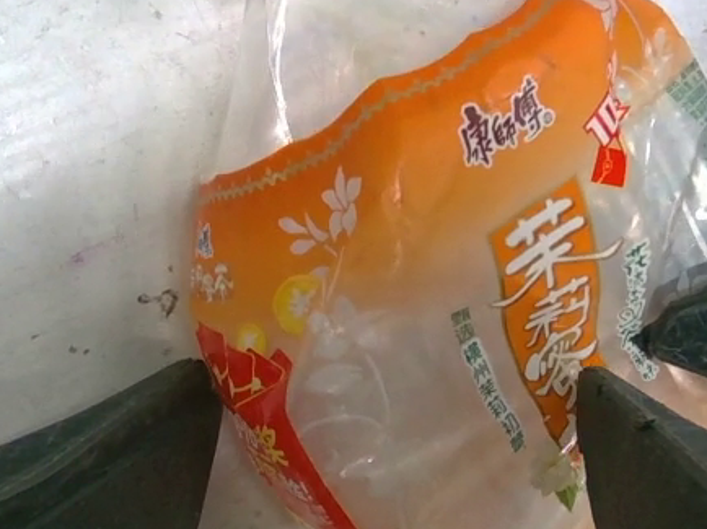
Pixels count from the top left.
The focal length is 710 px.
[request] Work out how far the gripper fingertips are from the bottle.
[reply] 0.053m
